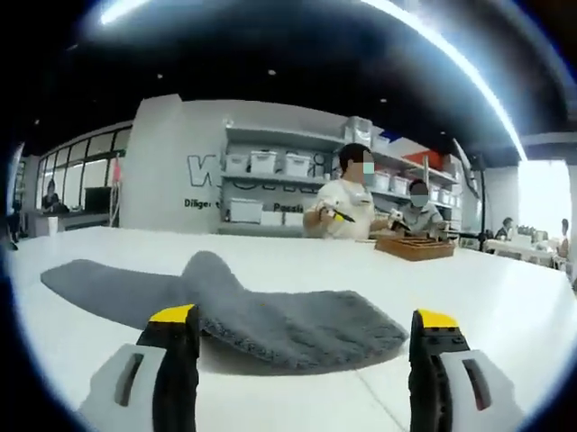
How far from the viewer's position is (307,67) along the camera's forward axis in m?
1.753

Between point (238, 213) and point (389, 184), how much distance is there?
81.61 inches

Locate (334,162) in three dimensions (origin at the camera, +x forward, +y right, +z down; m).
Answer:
(2.767, 0.557, -0.944)

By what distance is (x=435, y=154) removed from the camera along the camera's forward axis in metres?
3.439

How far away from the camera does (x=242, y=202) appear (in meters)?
2.169

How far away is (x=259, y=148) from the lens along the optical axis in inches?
97.66

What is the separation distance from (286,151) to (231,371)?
2744 millimetres

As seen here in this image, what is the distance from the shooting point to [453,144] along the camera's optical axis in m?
2.911

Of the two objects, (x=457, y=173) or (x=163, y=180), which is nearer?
(x=163, y=180)

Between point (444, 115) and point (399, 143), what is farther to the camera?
point (399, 143)

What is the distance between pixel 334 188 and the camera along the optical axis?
1.240 m

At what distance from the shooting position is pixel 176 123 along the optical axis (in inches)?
83.52

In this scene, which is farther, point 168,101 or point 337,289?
point 168,101

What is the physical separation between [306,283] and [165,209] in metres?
2.683

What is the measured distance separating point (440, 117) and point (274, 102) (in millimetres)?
2847

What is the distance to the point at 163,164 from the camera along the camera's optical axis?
214.6 cm

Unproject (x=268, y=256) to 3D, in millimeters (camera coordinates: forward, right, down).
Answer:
(597, -96, 104)

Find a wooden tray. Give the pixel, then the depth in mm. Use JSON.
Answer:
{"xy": [414, 247], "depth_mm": 608}
